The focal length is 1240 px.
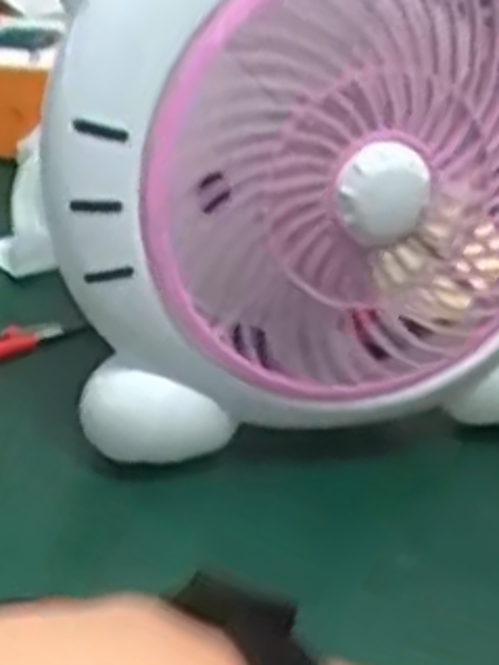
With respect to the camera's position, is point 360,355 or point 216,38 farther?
point 360,355

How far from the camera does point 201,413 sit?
0.565m

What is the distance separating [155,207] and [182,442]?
0.397 ft

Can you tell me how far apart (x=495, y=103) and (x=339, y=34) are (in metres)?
0.168

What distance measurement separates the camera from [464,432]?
60.7 centimetres

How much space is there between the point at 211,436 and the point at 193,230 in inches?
3.93

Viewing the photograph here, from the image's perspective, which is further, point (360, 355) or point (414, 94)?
point (360, 355)

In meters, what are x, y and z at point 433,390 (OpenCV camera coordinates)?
(0.085, 0.028, 0.584)

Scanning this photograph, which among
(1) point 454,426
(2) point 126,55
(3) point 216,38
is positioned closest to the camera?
(3) point 216,38

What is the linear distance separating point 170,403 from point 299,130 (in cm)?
13.5

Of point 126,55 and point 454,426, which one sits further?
point 454,426

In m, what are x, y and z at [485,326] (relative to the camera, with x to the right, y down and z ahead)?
(0.107, -0.002, 0.579)

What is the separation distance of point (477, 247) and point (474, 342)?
4.7cm

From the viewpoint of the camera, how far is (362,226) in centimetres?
52.0

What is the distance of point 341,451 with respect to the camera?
1.927ft

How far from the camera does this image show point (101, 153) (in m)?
0.503

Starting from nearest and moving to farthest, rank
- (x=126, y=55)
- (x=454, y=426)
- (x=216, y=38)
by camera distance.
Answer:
(x=216, y=38), (x=126, y=55), (x=454, y=426)

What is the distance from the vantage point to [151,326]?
53.3 cm

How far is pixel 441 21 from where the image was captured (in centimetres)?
53.2

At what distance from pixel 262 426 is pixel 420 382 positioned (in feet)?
0.245

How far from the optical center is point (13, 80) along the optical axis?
835mm

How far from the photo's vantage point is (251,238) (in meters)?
0.523

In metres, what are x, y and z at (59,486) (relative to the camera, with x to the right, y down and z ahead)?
(-0.087, 0.070, 0.561)
